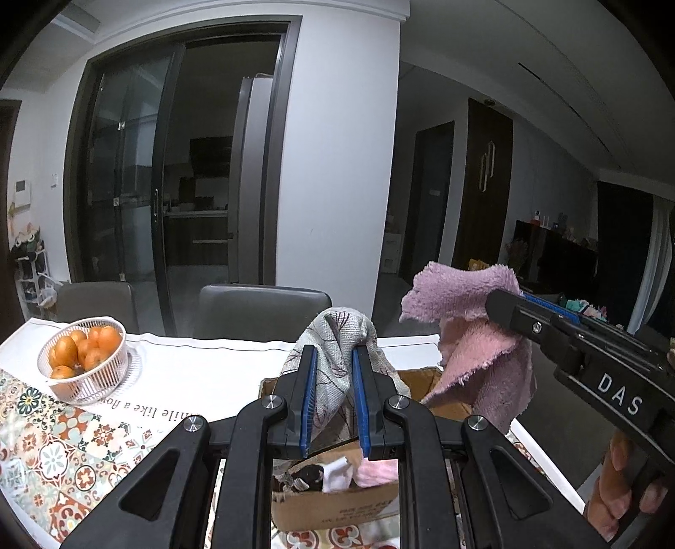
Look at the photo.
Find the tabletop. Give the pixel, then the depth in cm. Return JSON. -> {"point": [198, 372], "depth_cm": 46}
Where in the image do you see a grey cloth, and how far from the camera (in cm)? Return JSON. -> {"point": [338, 338], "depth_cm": 12}
